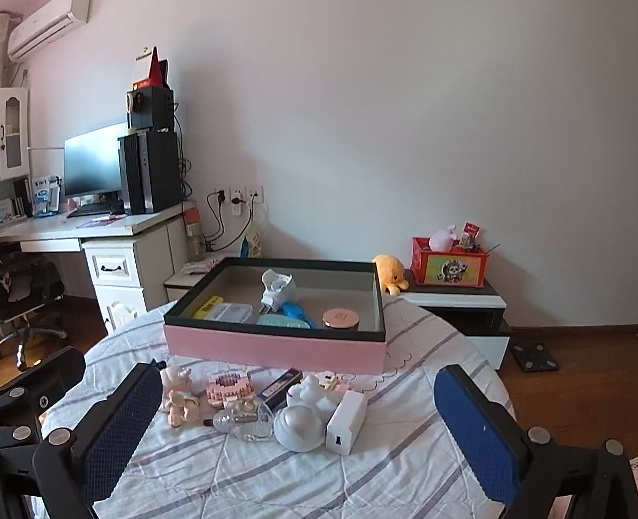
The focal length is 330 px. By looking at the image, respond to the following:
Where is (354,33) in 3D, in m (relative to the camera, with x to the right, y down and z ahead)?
(0.187, -1.061, 1.255)

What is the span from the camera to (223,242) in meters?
1.599

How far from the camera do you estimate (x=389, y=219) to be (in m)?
1.506

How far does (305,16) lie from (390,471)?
168.9 cm

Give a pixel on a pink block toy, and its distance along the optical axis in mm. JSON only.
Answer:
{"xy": [227, 386], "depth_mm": 317}

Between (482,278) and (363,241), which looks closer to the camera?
(482,278)

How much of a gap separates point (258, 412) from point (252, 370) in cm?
9.7

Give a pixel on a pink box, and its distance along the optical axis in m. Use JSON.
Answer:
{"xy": [276, 348], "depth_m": 0.367}

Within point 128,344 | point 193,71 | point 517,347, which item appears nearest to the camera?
point 128,344

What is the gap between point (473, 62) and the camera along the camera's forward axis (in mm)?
1232

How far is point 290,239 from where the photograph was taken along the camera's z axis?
1.582 metres

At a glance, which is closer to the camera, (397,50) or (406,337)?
(406,337)

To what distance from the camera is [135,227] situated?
3.595 feet

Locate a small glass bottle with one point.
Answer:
(244, 419)

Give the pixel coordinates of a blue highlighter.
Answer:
(296, 312)

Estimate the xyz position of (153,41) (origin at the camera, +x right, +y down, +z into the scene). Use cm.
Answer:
(-87.3, -121.2, 131.5)

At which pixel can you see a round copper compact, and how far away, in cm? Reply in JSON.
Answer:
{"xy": [340, 318], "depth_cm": 38.4}

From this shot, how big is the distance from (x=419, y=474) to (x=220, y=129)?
61.91 inches

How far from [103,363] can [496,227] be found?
1.643 metres

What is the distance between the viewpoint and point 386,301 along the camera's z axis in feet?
1.770

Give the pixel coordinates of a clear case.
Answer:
(230, 311)

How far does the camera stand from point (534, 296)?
5.042ft

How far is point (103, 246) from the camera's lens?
109.4 centimetres
